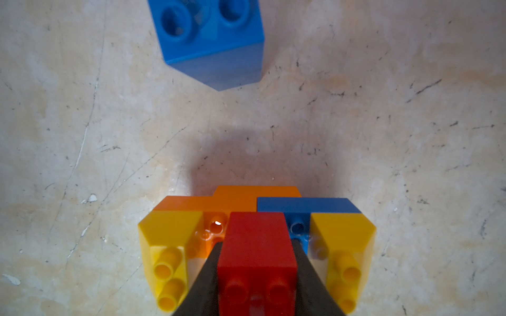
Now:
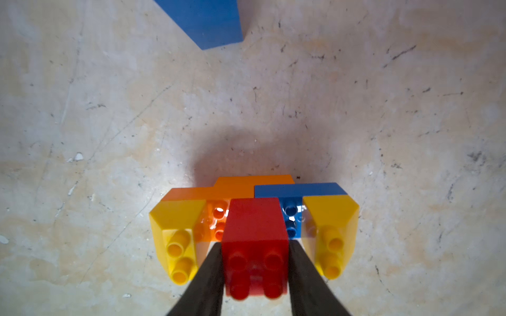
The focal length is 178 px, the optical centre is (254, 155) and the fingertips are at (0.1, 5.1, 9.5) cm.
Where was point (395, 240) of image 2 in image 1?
[423, 279]
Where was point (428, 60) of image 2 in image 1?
[455, 94]
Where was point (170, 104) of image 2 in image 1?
[185, 144]
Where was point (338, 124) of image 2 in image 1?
[360, 160]
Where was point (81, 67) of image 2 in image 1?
[96, 111]
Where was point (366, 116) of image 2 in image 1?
[390, 152]
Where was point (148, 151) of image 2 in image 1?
[163, 191]
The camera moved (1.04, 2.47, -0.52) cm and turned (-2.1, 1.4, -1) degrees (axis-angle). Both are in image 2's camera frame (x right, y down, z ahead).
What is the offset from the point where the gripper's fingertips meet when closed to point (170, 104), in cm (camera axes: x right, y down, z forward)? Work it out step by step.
In image 1: (185, 144)
Lens distortion: small
Without the rotation = (185, 144) rotated by (2.1, -1.4, 1) degrees = (180, 136)
Shift in y = 136 − 104 = 32 px
Pixels from centre = 136 − 155 = -19 px
Depth = (focal length × move down − pixels from centre × move ahead) / shift = (178 × 2.47 − (-19) × (-0.52)) / 32 = (439.66 − 9.88) / 32 = 429.78 / 32 = 13.4 cm
Right of the camera ≈ -6.4 cm
Down from the camera ≈ -3.6 cm
Offset = (right, down, depth) − fingertips = (-6.4, -3.6, 13.4) − (0.1, 5.1, 9.5) = (-6.5, -8.7, 3.9) cm
If I closed now, would that point be between the fingertips? no
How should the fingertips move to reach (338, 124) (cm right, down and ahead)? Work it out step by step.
In image 1: (360, 160)
Lens distortion: small
Without the rotation = (360, 160) rotated by (2.1, -1.4, 1) degrees = (354, 155)
Shift in y = 155 − 124 = 31 px
Pixels from centre = 155 − 155 = 0 px
Depth = (focal length × move down − pixels from centre × move ahead) / shift = (178 × 2.47 − 0 × (-0.52)) / 31 = (439.66 − 0) / 31 = 439.66 / 31 = 14.2 cm
Right of the camera ≈ 6.7 cm
Down from the camera ≈ -2.3 cm
Offset = (right, down, depth) − fingertips = (6.7, -2.3, 14.2) − (0.1, 5.1, 9.5) = (6.6, -7.4, 4.7) cm
If I closed now, would that point be between the fingertips? no
